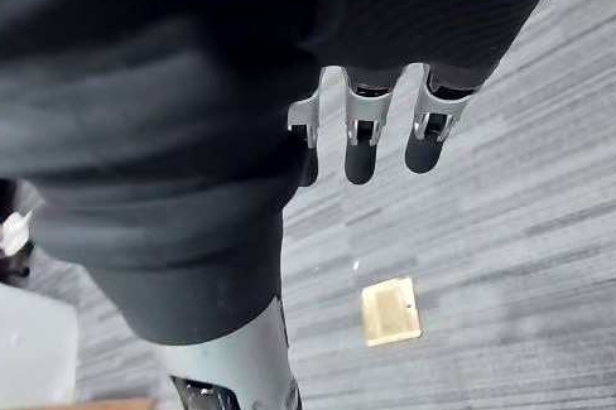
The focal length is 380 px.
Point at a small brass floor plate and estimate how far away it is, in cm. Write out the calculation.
Pixel: (390, 312)
Edge pixels: (383, 281), (394, 342)
Apparent size = √((394 − 383)² + (342 − 281)²) = 62 px
Real size ≈ 11.6 cm
Distance from the camera = focal length × real size ÷ apparent size = 380 × 11.6 ÷ 62 = 71.1 cm
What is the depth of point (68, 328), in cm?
148.7
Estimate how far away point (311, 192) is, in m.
0.911
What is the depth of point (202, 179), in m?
0.053
